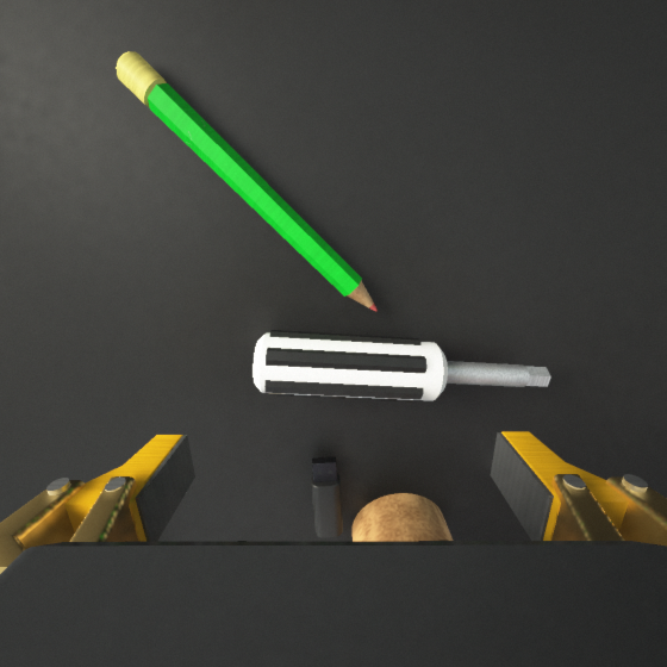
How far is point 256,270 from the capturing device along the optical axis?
0.126 metres

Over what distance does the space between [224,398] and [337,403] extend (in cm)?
5.4

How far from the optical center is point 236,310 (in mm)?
132

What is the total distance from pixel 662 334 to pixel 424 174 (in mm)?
135

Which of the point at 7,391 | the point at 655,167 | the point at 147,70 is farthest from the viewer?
the point at 7,391

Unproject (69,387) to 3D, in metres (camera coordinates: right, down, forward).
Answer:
(-0.120, 0.025, 0.141)

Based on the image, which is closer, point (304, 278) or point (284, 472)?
point (304, 278)

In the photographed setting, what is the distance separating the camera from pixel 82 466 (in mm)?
156

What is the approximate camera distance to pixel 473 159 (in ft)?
0.377

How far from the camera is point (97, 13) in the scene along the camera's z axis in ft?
0.318

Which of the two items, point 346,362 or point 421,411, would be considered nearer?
point 346,362

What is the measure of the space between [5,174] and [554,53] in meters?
0.197

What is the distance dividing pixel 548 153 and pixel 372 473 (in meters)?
0.162

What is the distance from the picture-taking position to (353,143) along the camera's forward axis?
112 mm

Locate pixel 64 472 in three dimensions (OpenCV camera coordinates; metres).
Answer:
(-0.137, 0.071, 0.157)

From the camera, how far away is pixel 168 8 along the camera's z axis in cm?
9.7

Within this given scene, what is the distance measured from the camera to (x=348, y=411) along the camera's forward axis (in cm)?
15.1

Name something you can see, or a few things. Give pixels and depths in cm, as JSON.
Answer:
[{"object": "pencil", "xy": [238, 174], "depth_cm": 10.6}, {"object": "screwdriver", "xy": [372, 367], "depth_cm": 11.6}, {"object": "USB stick", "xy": [326, 497], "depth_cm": 15.6}]
